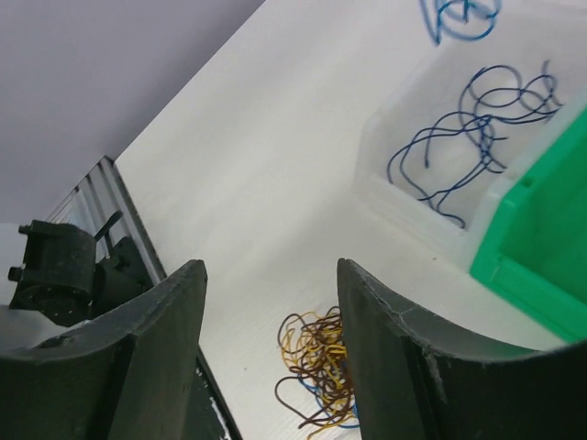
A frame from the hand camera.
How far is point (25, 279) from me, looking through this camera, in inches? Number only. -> 13.2
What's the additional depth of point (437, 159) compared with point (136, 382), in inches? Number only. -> 11.2
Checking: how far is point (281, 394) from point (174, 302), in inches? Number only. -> 10.7
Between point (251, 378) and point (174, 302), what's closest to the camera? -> point (174, 302)
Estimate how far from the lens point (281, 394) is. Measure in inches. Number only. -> 13.4
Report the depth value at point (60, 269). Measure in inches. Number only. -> 14.0
